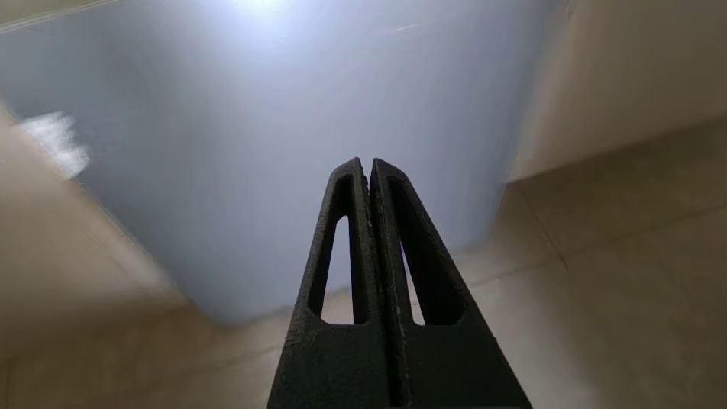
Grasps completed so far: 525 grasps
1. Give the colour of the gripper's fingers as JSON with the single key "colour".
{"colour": "black"}
2. Find the depth of the spot at pixel (x=699, y=253). No need to be exact.
approximately 105 cm
3. Need depth of the tiled floor at (x=637, y=281) from the camera. No need to be exact.
approximately 103 cm
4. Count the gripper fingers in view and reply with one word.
Two
5. Tell me if the spot at pixel (x=717, y=216) is beyond 70 cm from the camera. Yes or no?
yes
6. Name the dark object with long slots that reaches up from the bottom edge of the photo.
It is a gripper with its two fingers held together.
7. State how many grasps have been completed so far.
So far, 525 grasps have been completed.
8. is the spot at pixel (x=127, y=370) further away than 48 cm from cam
Yes or no?
yes
